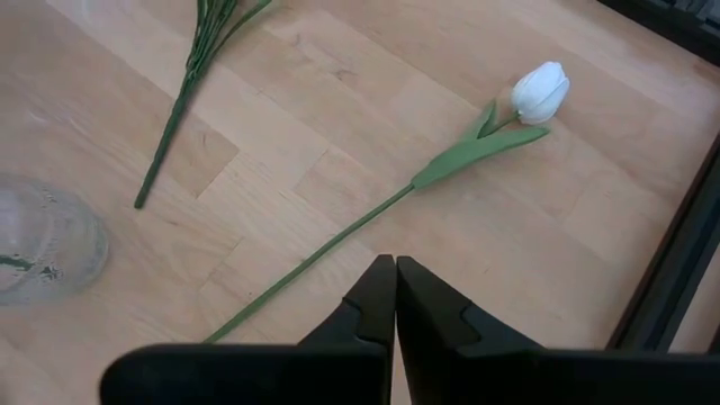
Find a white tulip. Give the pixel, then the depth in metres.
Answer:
(539, 92), 0.256 metres

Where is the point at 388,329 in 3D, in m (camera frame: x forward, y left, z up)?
(0.063, -0.005, -0.022)

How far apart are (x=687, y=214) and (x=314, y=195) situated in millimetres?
269

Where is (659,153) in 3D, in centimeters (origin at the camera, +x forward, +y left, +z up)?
(27.7, -23.1, 4.0)

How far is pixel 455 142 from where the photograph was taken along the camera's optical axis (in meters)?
0.277

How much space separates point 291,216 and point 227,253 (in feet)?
0.165

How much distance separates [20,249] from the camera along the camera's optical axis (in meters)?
0.181

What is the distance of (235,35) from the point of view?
0.302 metres

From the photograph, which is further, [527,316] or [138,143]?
[138,143]

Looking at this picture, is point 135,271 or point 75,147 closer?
point 135,271

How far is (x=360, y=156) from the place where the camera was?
272 mm

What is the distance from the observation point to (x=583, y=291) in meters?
0.245

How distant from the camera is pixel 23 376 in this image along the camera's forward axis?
22.4 cm

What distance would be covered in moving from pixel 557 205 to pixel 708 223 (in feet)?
0.324

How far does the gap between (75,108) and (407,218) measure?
0.271 meters

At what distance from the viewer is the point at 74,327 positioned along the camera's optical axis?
0.764 ft

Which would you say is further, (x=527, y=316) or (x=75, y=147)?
(x=75, y=147)

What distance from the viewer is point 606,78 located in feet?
0.973
